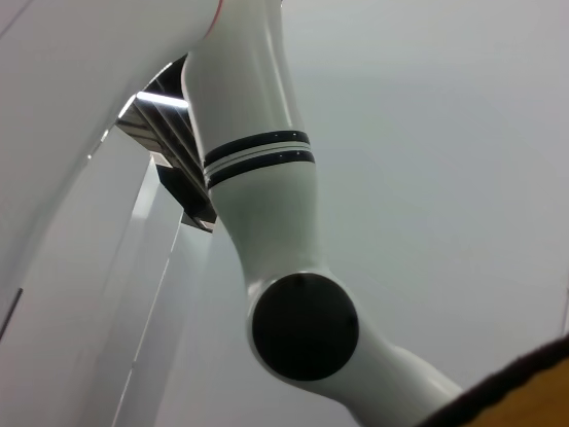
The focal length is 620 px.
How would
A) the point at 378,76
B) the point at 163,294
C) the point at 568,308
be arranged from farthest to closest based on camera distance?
the point at 163,294
the point at 378,76
the point at 568,308

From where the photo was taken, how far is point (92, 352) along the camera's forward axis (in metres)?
2.14

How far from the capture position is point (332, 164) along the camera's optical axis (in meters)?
0.68

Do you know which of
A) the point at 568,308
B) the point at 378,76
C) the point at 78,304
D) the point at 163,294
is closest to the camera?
the point at 568,308

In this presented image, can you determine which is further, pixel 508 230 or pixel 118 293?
pixel 118 293

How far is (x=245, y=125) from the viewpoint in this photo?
1.087 ft

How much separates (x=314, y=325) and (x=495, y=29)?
528 mm

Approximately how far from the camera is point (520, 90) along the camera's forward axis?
673 millimetres

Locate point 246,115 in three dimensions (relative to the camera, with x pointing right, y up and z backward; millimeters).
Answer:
(-20, 52, -332)

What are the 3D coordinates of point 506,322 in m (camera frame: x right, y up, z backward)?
(0.217, -0.107, -0.605)

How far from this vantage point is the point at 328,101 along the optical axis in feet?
2.32

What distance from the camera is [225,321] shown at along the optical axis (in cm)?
65.4

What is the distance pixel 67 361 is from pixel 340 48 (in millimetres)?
1616

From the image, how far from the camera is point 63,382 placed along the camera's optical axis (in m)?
1.98

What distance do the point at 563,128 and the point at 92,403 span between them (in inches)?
76.96

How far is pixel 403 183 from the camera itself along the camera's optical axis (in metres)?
0.66

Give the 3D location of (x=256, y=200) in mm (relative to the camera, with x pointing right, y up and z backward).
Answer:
(-14, 7, -324)

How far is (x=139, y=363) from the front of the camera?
8.141ft

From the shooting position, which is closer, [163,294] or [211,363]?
[211,363]

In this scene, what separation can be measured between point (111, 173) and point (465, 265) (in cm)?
177.6

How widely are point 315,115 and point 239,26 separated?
37.5cm

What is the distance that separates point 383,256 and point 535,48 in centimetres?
28.7

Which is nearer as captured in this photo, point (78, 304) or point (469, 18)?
point (469, 18)
